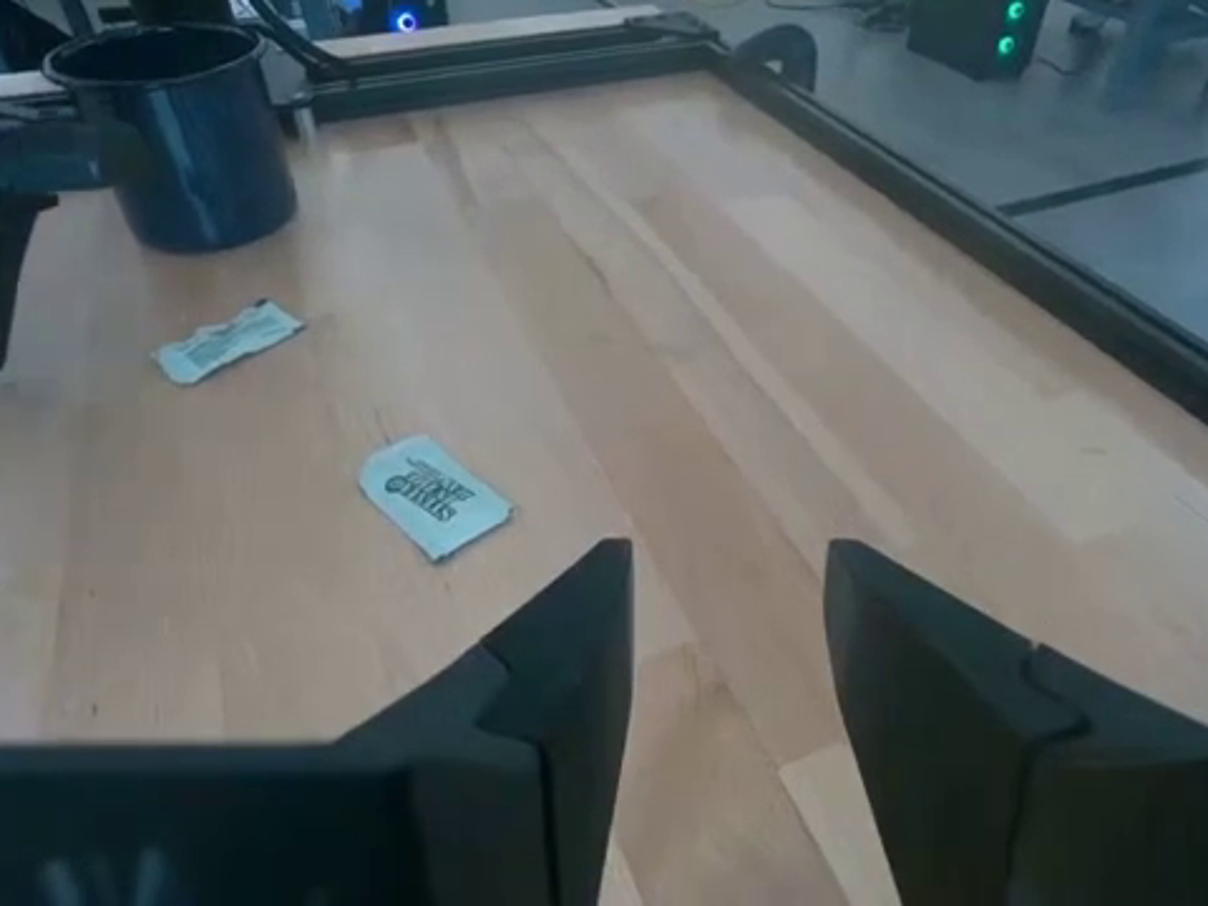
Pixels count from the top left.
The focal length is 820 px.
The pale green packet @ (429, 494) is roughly 3.3 cm across.
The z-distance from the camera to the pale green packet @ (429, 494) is 30.7 cm.
